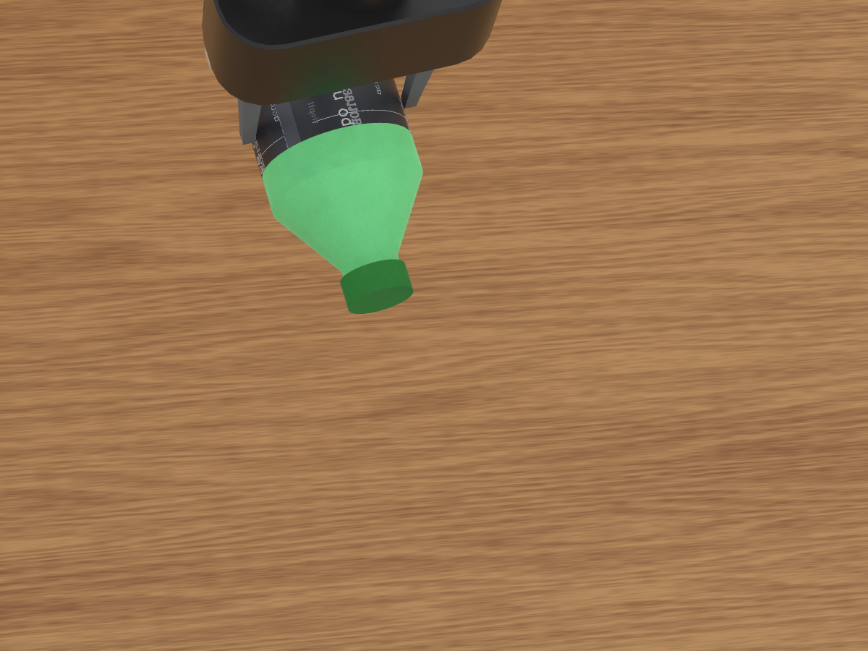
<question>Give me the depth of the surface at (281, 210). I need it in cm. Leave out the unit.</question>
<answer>101.8</answer>
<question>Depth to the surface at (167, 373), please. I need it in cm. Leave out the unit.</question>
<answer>183.2</answer>
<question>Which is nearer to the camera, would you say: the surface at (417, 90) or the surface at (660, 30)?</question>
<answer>surface at (417, 90)</answer>
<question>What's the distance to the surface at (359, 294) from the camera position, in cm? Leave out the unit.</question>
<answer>100.5</answer>
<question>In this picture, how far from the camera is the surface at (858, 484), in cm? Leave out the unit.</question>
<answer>188.0</answer>
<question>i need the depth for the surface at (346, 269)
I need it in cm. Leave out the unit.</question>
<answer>101.4</answer>
